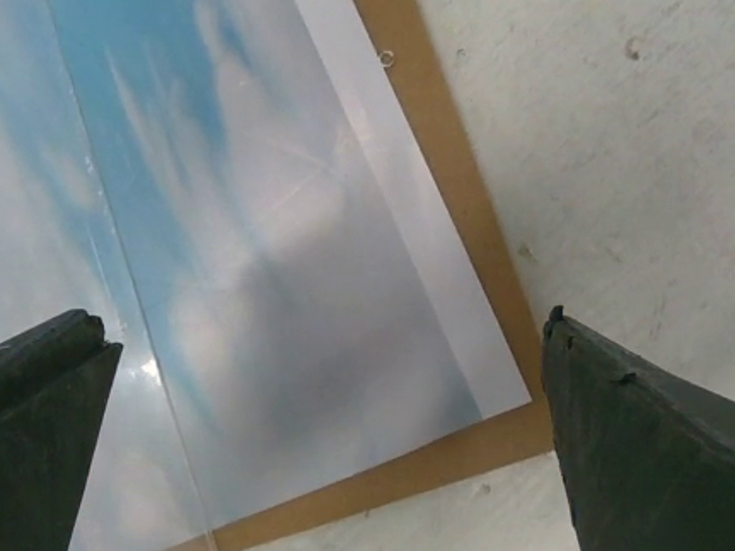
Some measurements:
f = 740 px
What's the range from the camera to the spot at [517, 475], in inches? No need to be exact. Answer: It's about 8 in away.
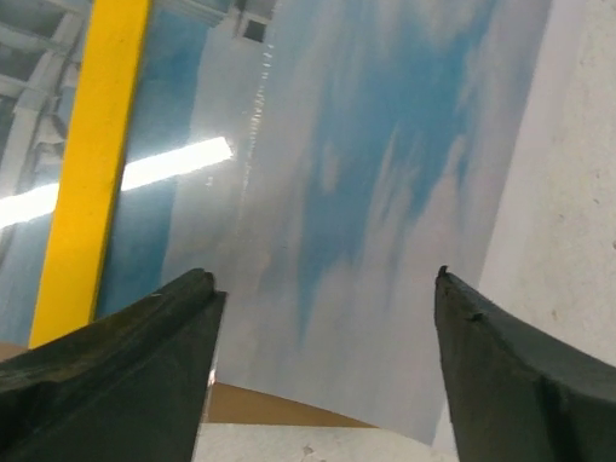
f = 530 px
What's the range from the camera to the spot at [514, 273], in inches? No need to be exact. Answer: It's about 12 in away.
